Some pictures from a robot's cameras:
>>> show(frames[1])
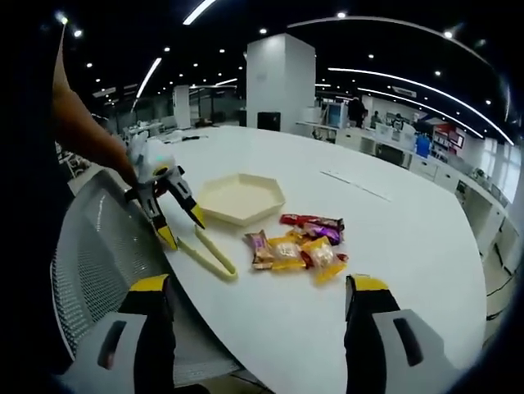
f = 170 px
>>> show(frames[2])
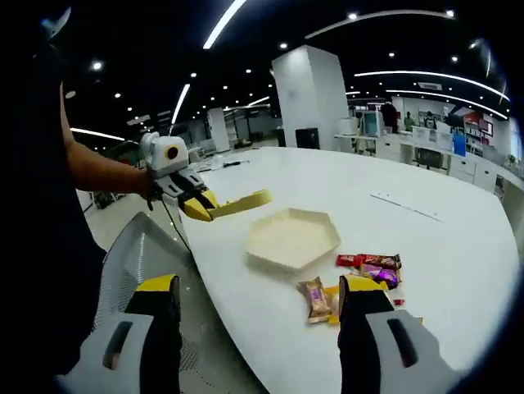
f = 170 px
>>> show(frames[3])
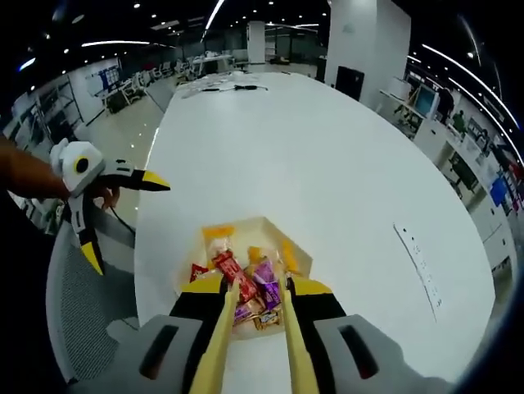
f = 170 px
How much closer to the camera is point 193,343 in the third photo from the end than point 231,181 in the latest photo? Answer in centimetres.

26 centimeters

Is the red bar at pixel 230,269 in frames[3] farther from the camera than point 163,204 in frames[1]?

no

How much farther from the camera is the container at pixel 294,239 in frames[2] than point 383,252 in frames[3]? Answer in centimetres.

11 centimeters

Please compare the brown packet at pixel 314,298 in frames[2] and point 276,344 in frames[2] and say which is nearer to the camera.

point 276,344 in frames[2]

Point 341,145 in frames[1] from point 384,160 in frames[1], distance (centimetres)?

124 centimeters

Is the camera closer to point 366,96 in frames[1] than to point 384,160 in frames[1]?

no

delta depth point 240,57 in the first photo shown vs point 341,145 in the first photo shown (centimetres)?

160 centimeters

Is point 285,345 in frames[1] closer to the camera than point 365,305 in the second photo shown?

no

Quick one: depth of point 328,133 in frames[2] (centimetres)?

273 centimeters

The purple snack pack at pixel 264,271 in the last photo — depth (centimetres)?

25 centimeters

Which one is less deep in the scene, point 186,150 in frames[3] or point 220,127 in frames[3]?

point 186,150 in frames[3]

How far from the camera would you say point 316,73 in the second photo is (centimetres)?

228 centimeters

